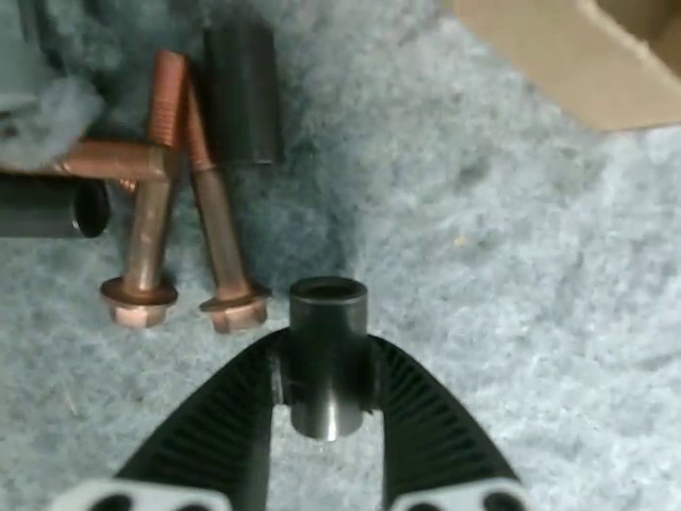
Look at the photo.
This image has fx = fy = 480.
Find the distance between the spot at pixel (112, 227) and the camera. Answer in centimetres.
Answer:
14.5 centimetres.
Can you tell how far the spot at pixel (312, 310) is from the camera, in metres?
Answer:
0.108 metres.
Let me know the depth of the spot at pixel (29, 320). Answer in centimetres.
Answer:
15.1 centimetres.
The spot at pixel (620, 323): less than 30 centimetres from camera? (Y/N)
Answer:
Y.
